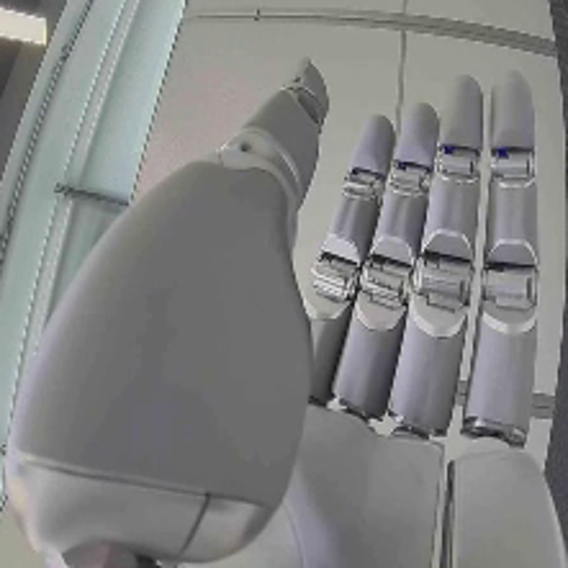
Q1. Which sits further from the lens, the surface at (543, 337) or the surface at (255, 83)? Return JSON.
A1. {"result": "surface at (255, 83)"}

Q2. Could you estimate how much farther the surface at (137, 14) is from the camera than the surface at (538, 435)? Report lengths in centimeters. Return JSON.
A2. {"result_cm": 85.2}

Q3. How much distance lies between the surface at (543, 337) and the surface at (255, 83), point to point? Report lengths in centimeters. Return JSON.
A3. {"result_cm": 100.8}

